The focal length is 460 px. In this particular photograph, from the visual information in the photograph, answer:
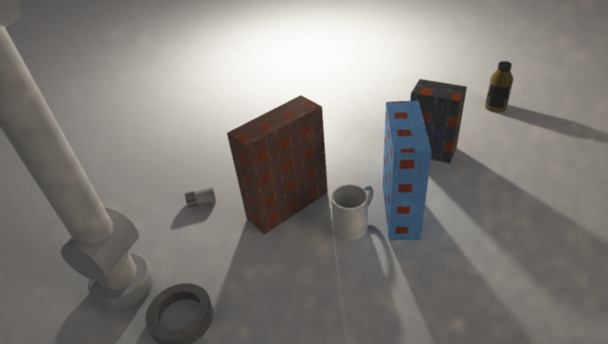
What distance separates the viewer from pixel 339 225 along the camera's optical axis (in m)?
0.88

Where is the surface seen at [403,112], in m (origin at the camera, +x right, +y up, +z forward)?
(0.180, 0.107, 0.830)

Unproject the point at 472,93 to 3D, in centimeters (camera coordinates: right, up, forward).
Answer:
(46.4, 21.6, 125.8)

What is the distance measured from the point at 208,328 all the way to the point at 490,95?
2.873 ft

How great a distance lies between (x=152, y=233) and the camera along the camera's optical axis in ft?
3.12

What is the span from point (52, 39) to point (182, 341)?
1.54 meters

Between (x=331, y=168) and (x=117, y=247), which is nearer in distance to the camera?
(x=117, y=247)

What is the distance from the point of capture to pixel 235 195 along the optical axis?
1018 millimetres

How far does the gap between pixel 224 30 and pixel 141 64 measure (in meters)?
0.34

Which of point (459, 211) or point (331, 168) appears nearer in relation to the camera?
point (459, 211)

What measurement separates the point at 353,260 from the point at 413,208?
0.15 metres

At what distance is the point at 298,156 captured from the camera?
879 millimetres

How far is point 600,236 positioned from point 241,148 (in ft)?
2.23

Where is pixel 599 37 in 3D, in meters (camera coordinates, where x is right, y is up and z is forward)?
(0.932, 0.424, 1.447)

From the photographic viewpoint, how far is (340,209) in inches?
33.33

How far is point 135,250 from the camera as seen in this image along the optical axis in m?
0.92

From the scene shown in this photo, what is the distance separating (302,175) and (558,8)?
1312 millimetres

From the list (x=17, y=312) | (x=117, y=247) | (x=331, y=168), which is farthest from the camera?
(x=331, y=168)

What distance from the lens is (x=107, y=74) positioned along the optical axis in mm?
1526

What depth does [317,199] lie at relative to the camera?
3.233ft

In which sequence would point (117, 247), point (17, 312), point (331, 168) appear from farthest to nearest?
point (331, 168)
point (17, 312)
point (117, 247)

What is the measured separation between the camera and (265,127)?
0.82 metres

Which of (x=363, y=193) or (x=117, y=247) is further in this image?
(x=363, y=193)
